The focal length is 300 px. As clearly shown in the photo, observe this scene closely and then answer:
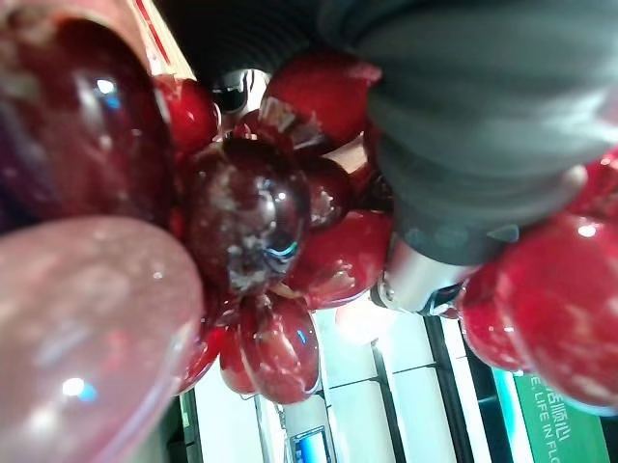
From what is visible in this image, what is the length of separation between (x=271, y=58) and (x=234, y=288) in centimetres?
5.3

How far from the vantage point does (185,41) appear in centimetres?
6.8

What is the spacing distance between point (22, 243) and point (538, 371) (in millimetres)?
98

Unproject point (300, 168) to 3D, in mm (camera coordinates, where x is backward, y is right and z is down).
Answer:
(-66, -3, -17)

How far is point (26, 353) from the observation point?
4.6 cm

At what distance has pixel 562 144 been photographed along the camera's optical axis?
4.4cm

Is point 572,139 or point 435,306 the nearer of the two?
point 572,139

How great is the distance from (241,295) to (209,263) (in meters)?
0.01

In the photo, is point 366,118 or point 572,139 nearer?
point 572,139

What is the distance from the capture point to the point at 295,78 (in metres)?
0.07

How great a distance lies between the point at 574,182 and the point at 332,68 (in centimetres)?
5.0

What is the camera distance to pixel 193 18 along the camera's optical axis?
6.2 cm

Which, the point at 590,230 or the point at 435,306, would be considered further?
the point at 435,306

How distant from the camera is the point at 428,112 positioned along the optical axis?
0.156ft

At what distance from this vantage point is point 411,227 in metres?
0.06

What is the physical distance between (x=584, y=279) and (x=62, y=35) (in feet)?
0.32

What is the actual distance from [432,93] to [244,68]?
0.05 meters

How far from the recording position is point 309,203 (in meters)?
0.07

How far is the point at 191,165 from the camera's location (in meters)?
0.06

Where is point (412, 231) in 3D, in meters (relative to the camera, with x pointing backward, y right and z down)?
(-0.062, 0.021, -0.003)

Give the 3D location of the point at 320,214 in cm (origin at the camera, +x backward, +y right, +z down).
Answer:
(-6.9, 0.1, -0.7)
